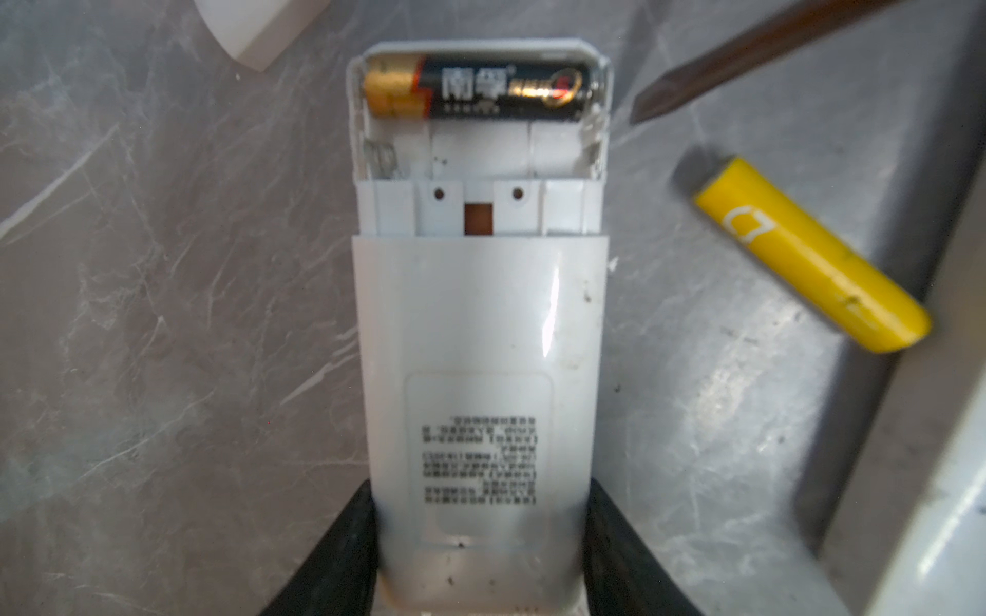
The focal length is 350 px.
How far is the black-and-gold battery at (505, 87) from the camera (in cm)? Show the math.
Real size ≈ 4.5 cm
Edge pixels: (363, 86), (595, 89)
Size in pixels = √((595 - 363)² + (89 - 86)²) = 232 px
Depth = focal length × real size / size in pixels = 350 × 4.5 / 232 = 6.8 cm
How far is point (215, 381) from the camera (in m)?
0.141
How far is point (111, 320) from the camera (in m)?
0.157
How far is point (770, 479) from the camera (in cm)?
8.0
